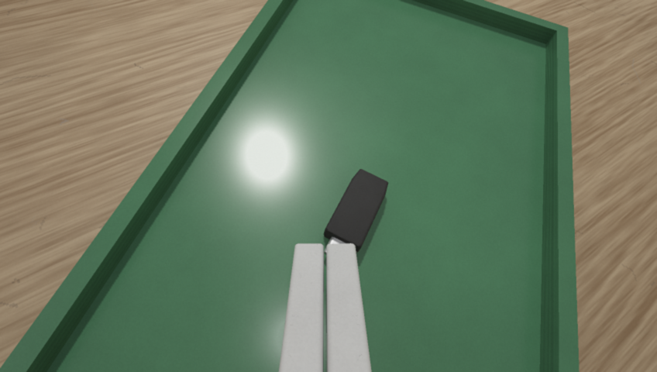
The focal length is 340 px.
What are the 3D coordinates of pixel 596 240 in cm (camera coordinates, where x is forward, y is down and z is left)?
(15.3, 2.4, -12.0)

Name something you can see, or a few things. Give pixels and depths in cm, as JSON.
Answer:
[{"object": "tray", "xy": [286, 169], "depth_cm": 14.7}, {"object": "plug", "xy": [356, 210], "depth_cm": 13.2}]

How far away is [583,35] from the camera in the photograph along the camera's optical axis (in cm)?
22.6

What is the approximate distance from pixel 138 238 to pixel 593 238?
0.624ft

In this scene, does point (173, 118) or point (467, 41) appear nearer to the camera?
point (173, 118)

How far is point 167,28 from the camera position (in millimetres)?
182

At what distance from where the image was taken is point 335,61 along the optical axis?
0.594 ft

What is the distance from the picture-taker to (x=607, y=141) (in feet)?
0.60

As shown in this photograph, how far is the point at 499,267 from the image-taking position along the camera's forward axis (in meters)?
0.14

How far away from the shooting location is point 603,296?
0.14 metres

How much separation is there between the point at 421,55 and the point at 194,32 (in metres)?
0.12

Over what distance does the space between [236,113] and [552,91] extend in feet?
0.54

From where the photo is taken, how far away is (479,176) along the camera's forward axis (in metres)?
0.16

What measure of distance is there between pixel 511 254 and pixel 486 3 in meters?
0.15

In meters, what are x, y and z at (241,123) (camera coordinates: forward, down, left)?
(0.155, -0.028, 0.039)

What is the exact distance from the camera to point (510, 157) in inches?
6.50

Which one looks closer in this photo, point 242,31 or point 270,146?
point 270,146

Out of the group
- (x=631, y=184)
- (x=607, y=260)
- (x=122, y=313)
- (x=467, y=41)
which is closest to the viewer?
(x=122, y=313)
